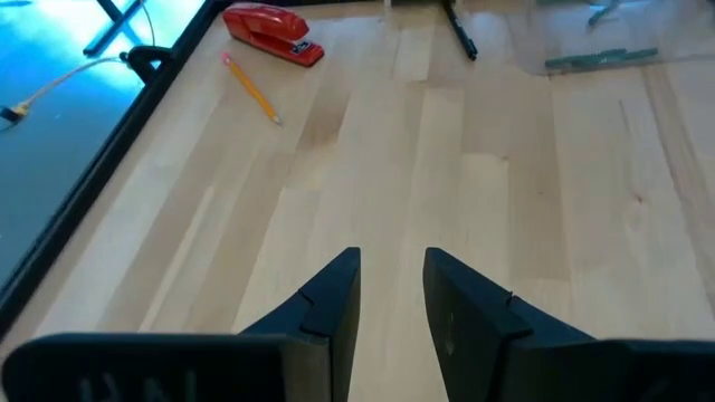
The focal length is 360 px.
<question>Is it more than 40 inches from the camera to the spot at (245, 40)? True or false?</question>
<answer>false</answer>
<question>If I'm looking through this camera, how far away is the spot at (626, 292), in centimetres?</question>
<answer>Around 28.3 centimetres.</answer>
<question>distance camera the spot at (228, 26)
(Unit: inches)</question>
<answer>About 22.1 inches.</answer>
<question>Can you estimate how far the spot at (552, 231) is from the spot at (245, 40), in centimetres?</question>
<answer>About 50.7 centimetres, straight-line.</answer>
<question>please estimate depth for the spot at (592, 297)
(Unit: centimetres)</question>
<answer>Around 28.5 centimetres.</answer>
